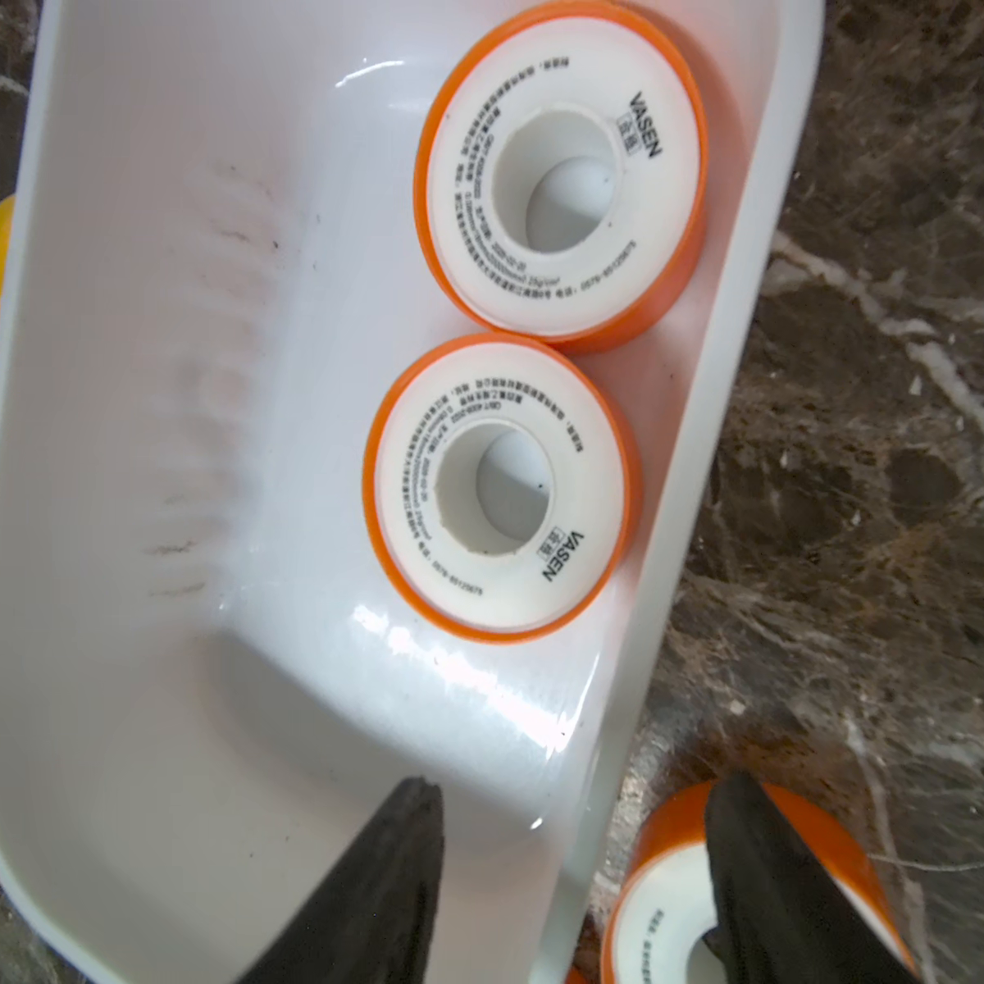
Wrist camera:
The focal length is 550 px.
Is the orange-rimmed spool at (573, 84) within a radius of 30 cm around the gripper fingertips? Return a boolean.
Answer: True
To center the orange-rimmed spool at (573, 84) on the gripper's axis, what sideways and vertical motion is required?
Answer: Left by 0.1 cm; up by 10.9 cm
